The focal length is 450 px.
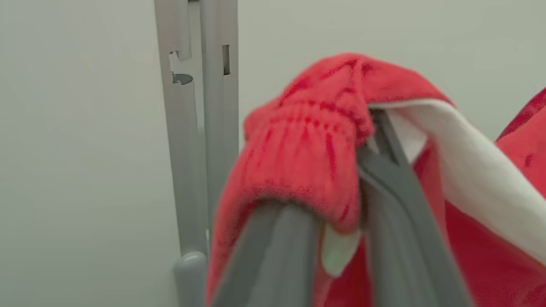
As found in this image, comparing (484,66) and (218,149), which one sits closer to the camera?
(218,149)

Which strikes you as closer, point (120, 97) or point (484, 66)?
point (120, 97)

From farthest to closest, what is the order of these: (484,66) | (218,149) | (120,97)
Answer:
1. (484,66)
2. (218,149)
3. (120,97)

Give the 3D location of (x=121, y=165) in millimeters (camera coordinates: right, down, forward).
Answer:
(-154, 11, 488)

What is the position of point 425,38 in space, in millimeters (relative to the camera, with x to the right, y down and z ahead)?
(213, -158, 587)

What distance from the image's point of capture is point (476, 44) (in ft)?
2.105

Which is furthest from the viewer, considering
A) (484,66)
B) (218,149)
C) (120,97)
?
(484,66)

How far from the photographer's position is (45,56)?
40.0 cm

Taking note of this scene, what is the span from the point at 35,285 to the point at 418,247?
1.755 ft

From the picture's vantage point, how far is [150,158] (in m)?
0.499

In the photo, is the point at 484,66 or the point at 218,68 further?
the point at 484,66

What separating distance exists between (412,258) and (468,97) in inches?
27.84

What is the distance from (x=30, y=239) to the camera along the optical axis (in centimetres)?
48.6

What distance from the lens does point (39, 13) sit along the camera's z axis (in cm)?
38.0

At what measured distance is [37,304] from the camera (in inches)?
20.82

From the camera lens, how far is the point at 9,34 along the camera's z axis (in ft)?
1.243

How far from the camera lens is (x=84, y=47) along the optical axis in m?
0.409

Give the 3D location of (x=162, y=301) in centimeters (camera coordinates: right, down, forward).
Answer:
(-13.4, 18.0, 60.8)

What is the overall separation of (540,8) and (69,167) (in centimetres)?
72.5

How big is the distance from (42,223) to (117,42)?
0.199 m

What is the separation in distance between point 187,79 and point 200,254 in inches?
9.33

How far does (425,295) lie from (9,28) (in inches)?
16.25

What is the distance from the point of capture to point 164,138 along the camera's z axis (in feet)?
1.618
